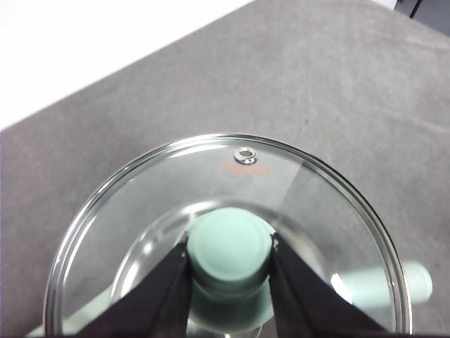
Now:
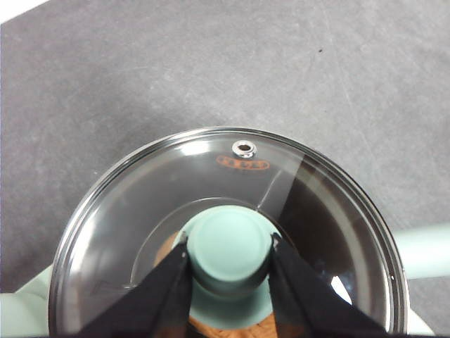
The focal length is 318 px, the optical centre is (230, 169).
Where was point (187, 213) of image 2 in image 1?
hidden
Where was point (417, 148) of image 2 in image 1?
[390, 202]
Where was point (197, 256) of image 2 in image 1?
moved
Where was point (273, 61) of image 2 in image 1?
[268, 131]
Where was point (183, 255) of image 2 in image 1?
on the gripper
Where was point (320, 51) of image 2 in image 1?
[306, 122]
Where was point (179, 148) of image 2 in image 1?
moved
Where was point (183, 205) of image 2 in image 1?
hidden
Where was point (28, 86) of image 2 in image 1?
[69, 156]
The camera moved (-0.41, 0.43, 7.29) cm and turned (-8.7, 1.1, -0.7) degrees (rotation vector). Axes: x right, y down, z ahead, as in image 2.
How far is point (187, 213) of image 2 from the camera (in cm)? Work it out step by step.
Match in image 1: hidden, so can't triangulate
Depth by eye ≈ 17.2 cm
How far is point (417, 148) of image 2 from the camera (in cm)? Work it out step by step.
Match in image 1: (390, 202)
Lens distortion: small
Corrected for the turn = (390, 202) rotated by (8.7, -1.1, 0.7) degrees = (382, 155)
Disparity in x = 382 − 417 = -35 px
Pixels from centre = 382 − 230 = 152 px
Depth = (focal length × move right − pixels from centre × move ahead) ÷ disparity = (318 × (-0.41) − 152 × 7.29) ÷ (-35) = (-130.38 − 1108.08) ÷ (-35) = -1238.46 ÷ (-35) = 35.4 cm
